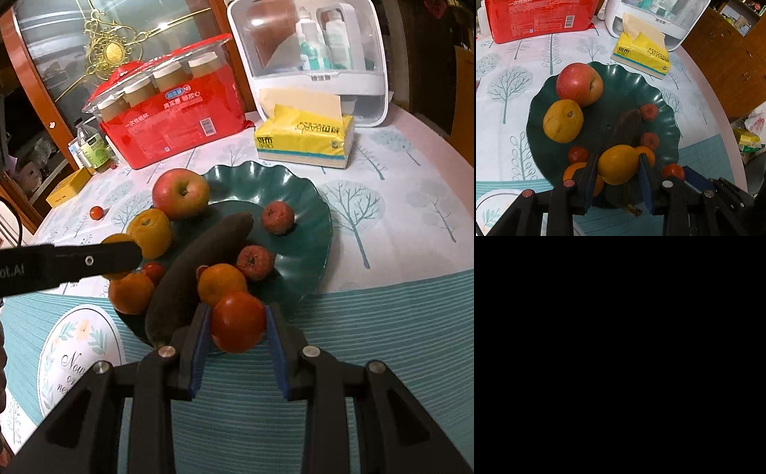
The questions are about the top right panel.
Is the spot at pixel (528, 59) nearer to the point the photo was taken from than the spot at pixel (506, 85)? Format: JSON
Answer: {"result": false}
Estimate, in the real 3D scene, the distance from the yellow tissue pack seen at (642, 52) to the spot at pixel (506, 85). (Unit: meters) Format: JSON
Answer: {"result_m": 0.283}
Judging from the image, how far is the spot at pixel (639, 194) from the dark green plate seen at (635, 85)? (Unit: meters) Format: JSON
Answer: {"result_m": 0.195}
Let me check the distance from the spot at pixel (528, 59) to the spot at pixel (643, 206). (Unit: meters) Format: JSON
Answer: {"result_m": 0.350}
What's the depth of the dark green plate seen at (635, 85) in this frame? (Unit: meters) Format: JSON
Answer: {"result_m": 0.269}
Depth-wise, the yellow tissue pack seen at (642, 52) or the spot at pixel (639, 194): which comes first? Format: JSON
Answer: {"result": "spot at pixel (639, 194)"}
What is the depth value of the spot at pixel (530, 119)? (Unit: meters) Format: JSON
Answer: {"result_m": 0.161}
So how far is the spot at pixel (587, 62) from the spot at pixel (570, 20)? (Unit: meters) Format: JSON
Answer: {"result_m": 0.141}
